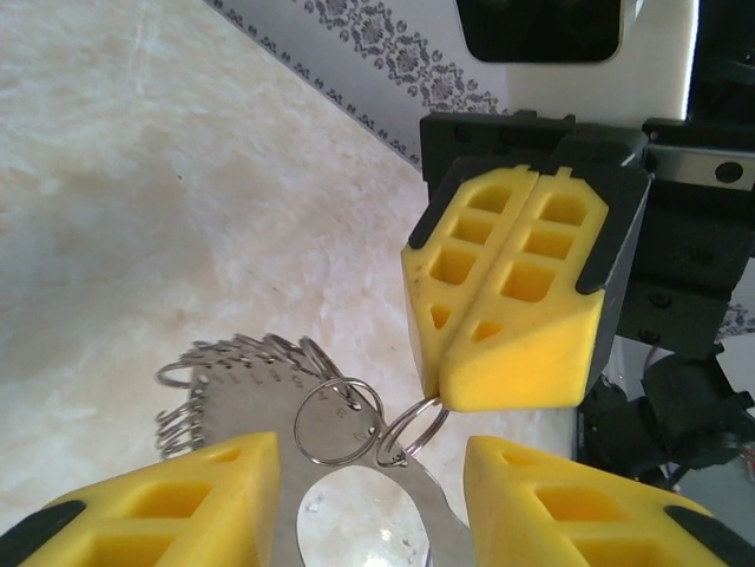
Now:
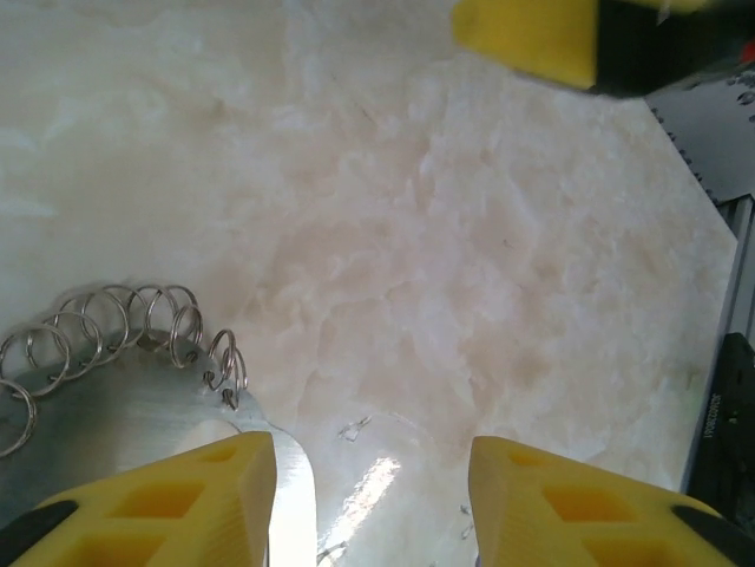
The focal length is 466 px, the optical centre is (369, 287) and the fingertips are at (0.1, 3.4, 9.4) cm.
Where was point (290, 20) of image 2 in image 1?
[214, 244]
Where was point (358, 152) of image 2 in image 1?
[276, 317]
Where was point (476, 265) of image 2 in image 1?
[375, 369]
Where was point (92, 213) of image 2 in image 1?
[117, 404]
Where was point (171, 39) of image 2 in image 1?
[142, 280]
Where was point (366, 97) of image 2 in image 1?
[273, 278]
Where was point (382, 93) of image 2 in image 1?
[284, 272]
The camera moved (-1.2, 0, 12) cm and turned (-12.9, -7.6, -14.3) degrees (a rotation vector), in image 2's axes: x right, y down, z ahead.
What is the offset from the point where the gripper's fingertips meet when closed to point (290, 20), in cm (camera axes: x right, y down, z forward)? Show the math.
Same point in image 1: (214, 244)
Lens distortion: small
Without the rotation = (214, 244) rotated by (12.9, 7.6, 14.3) degrees = (302, 107)
Disparity in y = 107 − 20 = 87 px
Pixels from centre = 107 − 287 = -180 px
Depth = (focal length × move down − pixels from centre × move ahead) ÷ disparity = (466 × 0 − (-180) × 12) ÷ 87 = (0 − (-2160)) ÷ 87 = 2160 ÷ 87 = 24.8 cm
Right of the camera ≈ -4.2 cm
Down from the camera ≈ -14.4 cm
From the fingertips = (right, down, depth) − fingertips = (-4.2, -14.4, 24.8) − (0.1, 3.4, 9.4) = (-4.3, -17.8, 15.4) cm
Between the fingers? no
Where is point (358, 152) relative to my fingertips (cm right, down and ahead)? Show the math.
Same point in image 1: (276, 317)
Lens distortion: small
Without the rotation = (276, 317) rotated by (12.9, 7.6, 14.3) degrees = (346, 196)
Disparity in y = 196 − 152 = 44 px
Pixels from centre = 196 − 287 = -91 px
Depth = (focal length × move down − pixels from centre × move ahead) ÷ disparity = (466 × 0 − (-91) × 12) ÷ 44 = (0 − (-1092)) ÷ 44 = 1092 ÷ 44 = 24.8 cm
Right of the camera = (x − centre x) × depth ÷ focal length = (358 − 369) × 24.8 ÷ 466 = -0.6 cm
Down from the camera = (y − centre y) × depth ÷ focal length = (152 − 287) × 24.8 ÷ 466 = -7.2 cm
From the fingertips = (right, down, depth) − fingertips = (-0.6, -7.2, 24.8) − (0.1, 3.4, 9.4) = (-0.7, -10.6, 15.4) cm
Between the fingers? no
